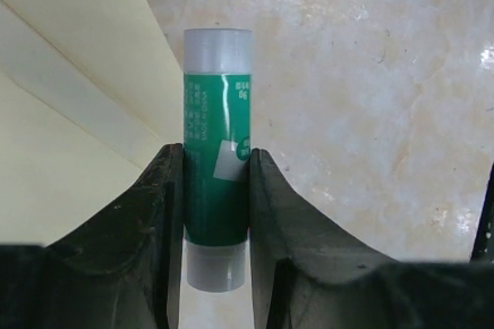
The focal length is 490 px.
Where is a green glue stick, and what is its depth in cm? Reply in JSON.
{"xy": [219, 48], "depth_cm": 13.1}
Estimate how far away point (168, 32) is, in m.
0.275
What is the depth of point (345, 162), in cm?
29.4
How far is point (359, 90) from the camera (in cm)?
29.5
